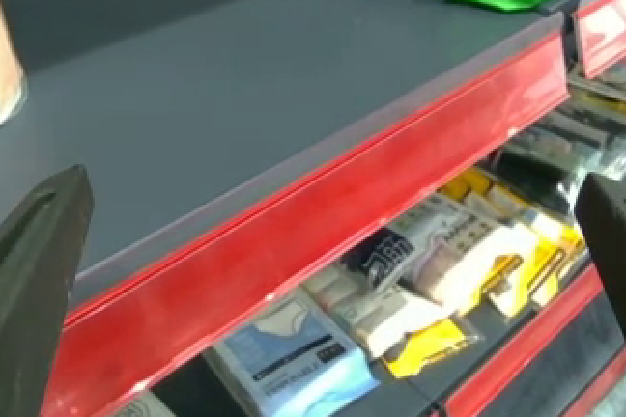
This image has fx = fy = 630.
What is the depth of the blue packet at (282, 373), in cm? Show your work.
Actual size ≈ 12.5 cm
Edge pixels: (240, 403), (343, 332)
Size in the image = sqrt((343 - 240)^2 + (403 - 332)^2) = 125 px
Depth = focal length * actual size / size in the image = 630 * 12.5 / 125 = 63.0 cm
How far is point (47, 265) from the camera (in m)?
0.104
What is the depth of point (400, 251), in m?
0.674
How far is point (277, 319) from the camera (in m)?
0.652
